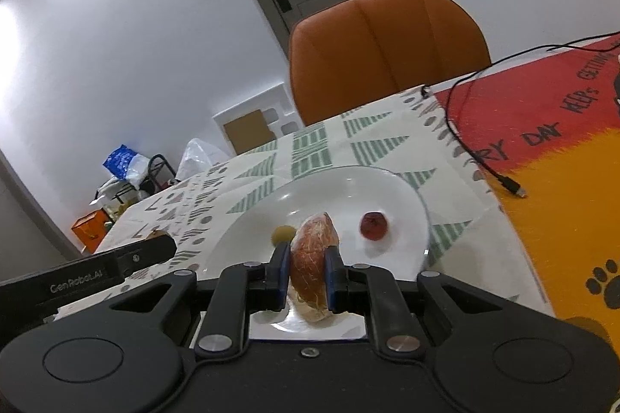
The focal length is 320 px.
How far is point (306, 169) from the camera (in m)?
0.419
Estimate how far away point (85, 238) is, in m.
2.201
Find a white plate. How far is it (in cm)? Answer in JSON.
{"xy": [349, 191], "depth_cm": 31.1}
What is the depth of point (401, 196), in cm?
25.9
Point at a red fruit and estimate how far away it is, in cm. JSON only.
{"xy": [373, 223], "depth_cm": 26.1}
